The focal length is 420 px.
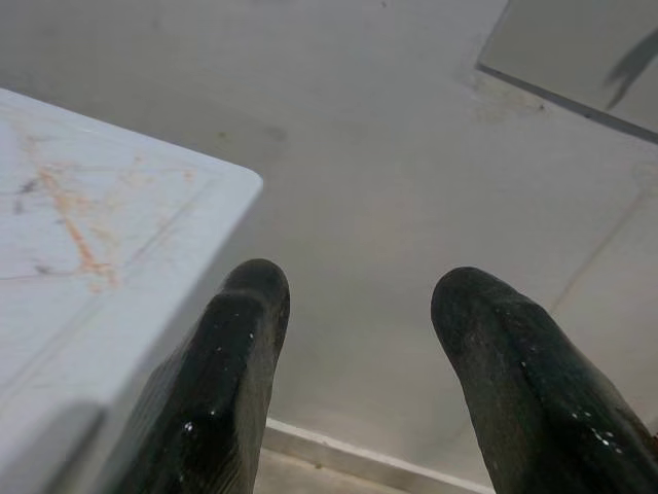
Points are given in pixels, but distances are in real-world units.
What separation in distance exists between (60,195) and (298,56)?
32.0 centimetres

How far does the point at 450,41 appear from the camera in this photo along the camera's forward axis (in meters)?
0.464

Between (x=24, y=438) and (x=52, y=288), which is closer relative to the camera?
(x=24, y=438)

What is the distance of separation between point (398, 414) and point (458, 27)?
0.680 m

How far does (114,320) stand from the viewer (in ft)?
0.698

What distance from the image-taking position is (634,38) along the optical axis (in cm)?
43.6

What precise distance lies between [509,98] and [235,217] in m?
0.363

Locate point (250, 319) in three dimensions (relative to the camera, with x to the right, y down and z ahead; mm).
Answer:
(-14, 12, 70)

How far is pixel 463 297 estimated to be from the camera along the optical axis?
9.1cm

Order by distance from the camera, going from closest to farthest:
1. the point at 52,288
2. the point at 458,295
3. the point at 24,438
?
the point at 458,295 < the point at 24,438 < the point at 52,288

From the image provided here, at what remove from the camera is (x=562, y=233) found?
57.1 centimetres

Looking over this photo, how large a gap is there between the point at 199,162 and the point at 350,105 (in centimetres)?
23.0

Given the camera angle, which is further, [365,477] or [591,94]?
[365,477]

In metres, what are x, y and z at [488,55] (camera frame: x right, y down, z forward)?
(0.175, -0.216, 0.465)

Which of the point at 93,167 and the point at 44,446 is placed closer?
the point at 44,446

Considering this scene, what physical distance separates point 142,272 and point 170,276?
1.6 centimetres

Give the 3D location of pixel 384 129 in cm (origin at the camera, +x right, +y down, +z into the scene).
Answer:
(6.5, -14.9, 52.5)

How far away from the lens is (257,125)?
0.542 meters

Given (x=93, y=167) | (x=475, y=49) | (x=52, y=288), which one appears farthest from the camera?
(x=475, y=49)

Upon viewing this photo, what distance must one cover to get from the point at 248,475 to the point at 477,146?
1.705 feet

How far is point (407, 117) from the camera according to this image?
514mm

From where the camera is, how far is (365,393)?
0.808 metres

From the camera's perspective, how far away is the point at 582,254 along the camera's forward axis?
585mm
